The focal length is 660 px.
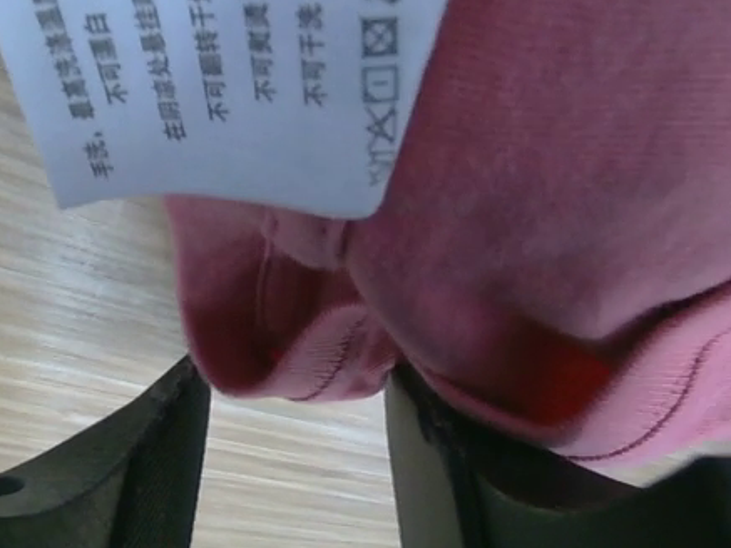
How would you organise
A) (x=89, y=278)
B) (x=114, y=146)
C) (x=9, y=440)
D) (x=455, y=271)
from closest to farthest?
1. (x=114, y=146)
2. (x=455, y=271)
3. (x=89, y=278)
4. (x=9, y=440)

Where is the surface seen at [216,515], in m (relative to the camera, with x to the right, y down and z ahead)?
(-0.049, 0.080, 0.213)

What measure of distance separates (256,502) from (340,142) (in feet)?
0.515

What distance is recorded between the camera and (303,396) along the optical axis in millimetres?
134

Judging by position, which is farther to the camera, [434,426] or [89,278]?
[89,278]

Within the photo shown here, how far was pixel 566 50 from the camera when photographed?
0.084 m

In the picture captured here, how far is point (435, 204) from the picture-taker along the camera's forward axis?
96 mm

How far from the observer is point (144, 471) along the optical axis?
85 millimetres

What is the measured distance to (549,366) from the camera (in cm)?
11.4

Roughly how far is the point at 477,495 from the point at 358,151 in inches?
1.76

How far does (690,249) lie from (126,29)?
84mm

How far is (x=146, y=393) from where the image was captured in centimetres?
11.2

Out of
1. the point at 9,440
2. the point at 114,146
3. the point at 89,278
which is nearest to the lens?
the point at 114,146

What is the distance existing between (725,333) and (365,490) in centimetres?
13.1

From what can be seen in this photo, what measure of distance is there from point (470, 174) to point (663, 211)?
0.093ft

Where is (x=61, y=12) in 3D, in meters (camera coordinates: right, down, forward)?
(-0.033, -0.029, 0.069)

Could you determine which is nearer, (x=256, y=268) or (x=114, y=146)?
(x=114, y=146)

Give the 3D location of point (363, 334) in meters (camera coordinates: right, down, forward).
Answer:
(-0.001, 0.011, 0.123)

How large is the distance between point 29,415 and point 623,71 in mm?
147

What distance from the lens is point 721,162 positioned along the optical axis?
0.092m

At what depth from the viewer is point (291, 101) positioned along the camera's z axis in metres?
0.080

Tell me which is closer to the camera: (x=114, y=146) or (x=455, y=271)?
(x=114, y=146)

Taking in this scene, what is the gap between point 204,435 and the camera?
0.136 metres
